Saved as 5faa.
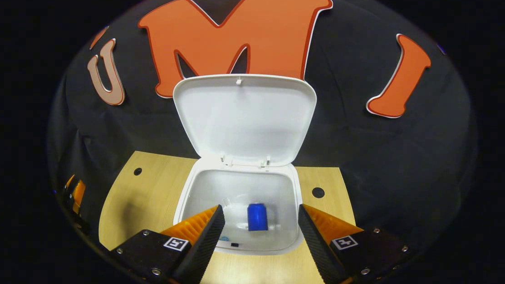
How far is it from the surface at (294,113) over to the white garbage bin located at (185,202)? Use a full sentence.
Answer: The actual distance between the surface at (294,113) and the white garbage bin located at (185,202) is close to 24 centimeters.
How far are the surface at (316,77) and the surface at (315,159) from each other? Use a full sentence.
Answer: The direct distance between the surface at (316,77) and the surface at (315,159) works out to 41 centimeters.
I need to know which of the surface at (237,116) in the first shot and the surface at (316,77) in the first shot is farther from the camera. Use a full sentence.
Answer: Comparing how far the surface at (237,116) in the first shot and the surface at (316,77) in the first shot are from the camera, the farther is the surface at (316,77) in the first shot.
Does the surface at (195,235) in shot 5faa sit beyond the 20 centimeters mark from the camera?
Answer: No
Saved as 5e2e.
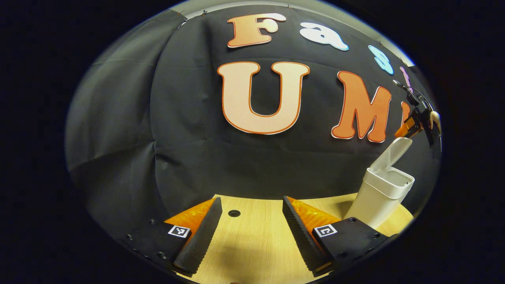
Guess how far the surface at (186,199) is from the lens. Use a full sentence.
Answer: In this image, the depth of the surface at (186,199) is roughly 48 centimeters.
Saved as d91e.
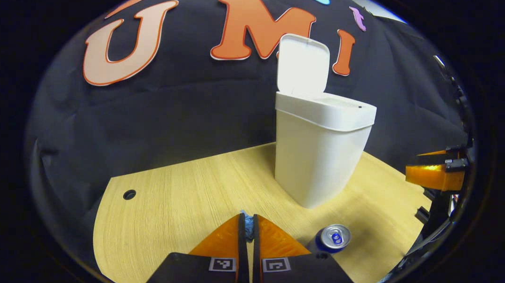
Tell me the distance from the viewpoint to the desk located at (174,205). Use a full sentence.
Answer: The distance from the camera to the desk located at (174,205) comes out to 40 centimeters.
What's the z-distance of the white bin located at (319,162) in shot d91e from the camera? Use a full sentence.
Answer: The white bin located at (319,162) in shot d91e is at a depth of 29 centimeters.
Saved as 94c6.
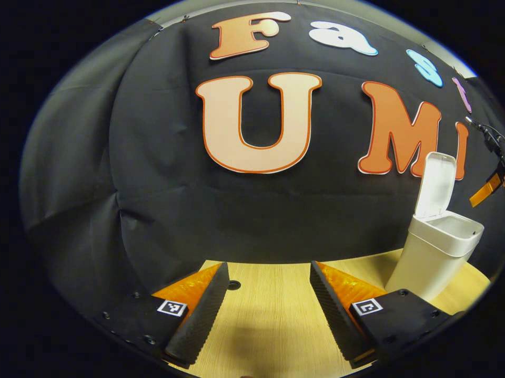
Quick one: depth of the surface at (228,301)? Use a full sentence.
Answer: Along the camera's viewing axis, the surface at (228,301) is 44 centimeters out.
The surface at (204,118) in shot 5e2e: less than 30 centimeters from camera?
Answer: No
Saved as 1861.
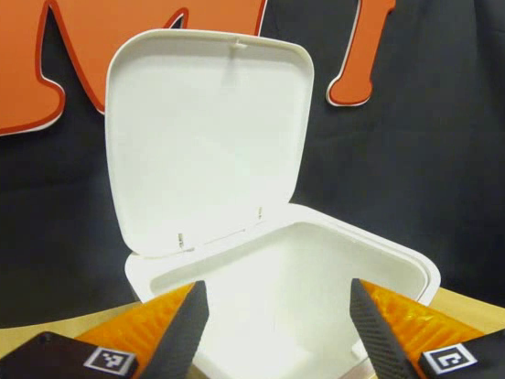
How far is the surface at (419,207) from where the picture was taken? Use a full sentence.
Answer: The estimated depth of the surface at (419,207) from the camera is 85 centimeters.
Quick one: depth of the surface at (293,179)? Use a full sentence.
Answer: Measured from the camera, the surface at (293,179) is 36 centimeters away.
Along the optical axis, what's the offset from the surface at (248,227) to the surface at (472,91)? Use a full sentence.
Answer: From the camera, the surface at (472,91) is more distant than the surface at (248,227) by 38 centimeters.
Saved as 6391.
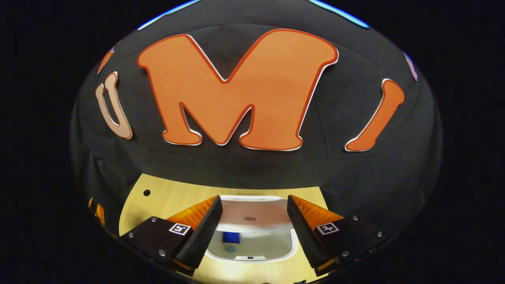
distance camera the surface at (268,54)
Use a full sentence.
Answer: The distance from the camera to the surface at (268,54) is 14 centimeters.
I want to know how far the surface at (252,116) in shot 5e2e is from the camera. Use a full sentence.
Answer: The surface at (252,116) in shot 5e2e has a depth from the camera of 46 centimeters.
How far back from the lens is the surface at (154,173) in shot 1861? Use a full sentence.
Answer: The scene depth at the surface at (154,173) in shot 1861 is 24 centimeters.
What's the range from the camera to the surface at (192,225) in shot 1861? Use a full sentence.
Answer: The surface at (192,225) in shot 1861 has a depth from the camera of 29 centimeters.
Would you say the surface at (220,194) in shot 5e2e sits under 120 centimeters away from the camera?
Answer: Yes
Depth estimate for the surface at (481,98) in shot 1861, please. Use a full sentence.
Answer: Relative to the camera, the surface at (481,98) in shot 1861 sits at a depth of 70 centimeters.
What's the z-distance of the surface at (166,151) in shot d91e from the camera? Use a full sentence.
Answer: The depth of the surface at (166,151) in shot d91e is 53 centimeters.
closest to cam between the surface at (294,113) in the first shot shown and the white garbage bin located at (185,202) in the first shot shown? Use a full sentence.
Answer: Weighing the surface at (294,113) in the first shot shown against the white garbage bin located at (185,202) in the first shot shown for camera distance, the nearer is the surface at (294,113) in the first shot shown.
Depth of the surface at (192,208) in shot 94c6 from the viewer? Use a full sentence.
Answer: The image puts the surface at (192,208) in shot 94c6 at a depth of 53 centimeters.
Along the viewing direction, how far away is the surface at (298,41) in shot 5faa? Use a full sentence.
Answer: The surface at (298,41) in shot 5faa is at a depth of 17 centimeters.
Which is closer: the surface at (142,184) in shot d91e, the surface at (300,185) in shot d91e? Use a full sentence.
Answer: Weighing the surface at (142,184) in shot d91e against the surface at (300,185) in shot d91e for camera distance, the nearer is the surface at (300,185) in shot d91e.
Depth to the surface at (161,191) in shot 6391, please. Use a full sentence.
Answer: From where the picture was taken, the surface at (161,191) in shot 6391 is about 56 centimeters away.
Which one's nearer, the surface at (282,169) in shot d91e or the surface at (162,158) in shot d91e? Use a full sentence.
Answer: Comparing the surface at (282,169) in shot d91e and the surface at (162,158) in shot d91e, the smaller distance from the camera belongs to the surface at (282,169) in shot d91e.
